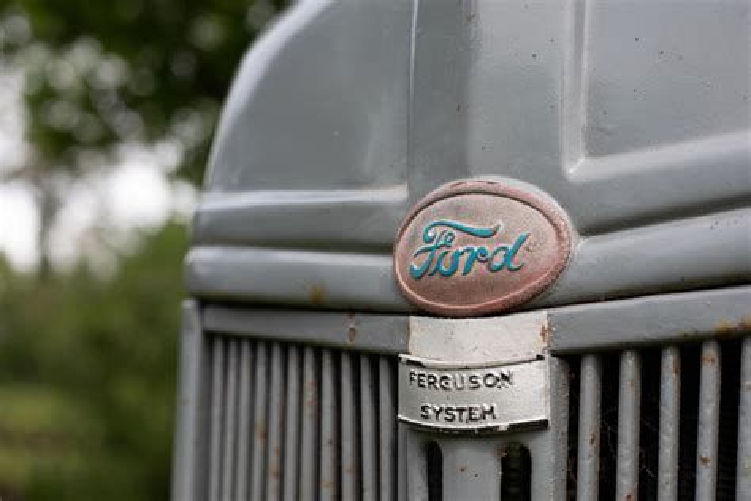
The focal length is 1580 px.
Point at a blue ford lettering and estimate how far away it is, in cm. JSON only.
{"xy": [461, 256], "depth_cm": 80.7}
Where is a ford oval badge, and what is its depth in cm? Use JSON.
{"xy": [479, 248], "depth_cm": 80.3}
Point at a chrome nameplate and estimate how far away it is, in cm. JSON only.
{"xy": [472, 395], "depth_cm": 79.8}
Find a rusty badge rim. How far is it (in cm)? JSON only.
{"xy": [504, 298], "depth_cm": 79.8}
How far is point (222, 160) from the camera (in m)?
1.02
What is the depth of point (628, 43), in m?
0.81
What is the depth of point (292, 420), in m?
0.93
